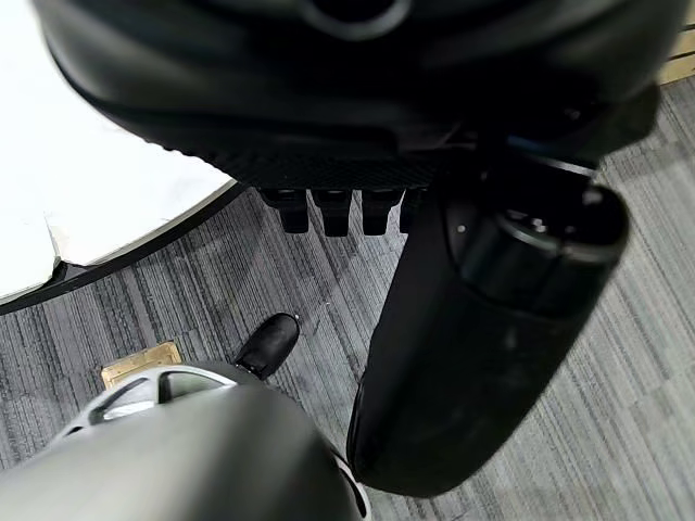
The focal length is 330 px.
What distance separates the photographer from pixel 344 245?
0.67m

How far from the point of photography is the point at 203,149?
0.205 feet

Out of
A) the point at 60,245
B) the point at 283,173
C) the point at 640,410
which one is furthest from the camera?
the point at 640,410

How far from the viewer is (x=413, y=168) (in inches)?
2.64

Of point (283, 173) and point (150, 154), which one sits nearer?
point (283, 173)

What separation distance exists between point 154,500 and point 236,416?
0.110 ft

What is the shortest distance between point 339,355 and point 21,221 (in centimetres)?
47.5

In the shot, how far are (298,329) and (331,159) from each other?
0.57 meters

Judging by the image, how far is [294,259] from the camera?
64.4 centimetres

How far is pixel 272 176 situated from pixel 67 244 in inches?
10.34

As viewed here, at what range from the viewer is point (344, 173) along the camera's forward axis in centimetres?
7.4

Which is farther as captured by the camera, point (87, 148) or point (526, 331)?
point (87, 148)

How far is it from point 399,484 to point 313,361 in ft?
1.80

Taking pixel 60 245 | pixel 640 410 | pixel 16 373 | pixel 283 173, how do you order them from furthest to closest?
pixel 640 410, pixel 16 373, pixel 60 245, pixel 283 173

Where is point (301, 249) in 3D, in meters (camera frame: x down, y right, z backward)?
(-0.050, -0.124, -0.650)

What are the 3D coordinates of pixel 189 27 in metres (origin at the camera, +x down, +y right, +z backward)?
(-0.031, -0.022, -0.041)

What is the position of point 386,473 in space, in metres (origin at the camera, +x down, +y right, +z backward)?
(0.051, 0.006, -0.085)

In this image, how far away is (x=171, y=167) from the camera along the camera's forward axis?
0.896 feet

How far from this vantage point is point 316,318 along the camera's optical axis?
629 mm

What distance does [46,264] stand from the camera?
0.24m

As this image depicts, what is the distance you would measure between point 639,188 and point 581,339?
443mm

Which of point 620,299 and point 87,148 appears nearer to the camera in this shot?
point 87,148

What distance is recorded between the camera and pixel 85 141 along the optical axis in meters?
0.27
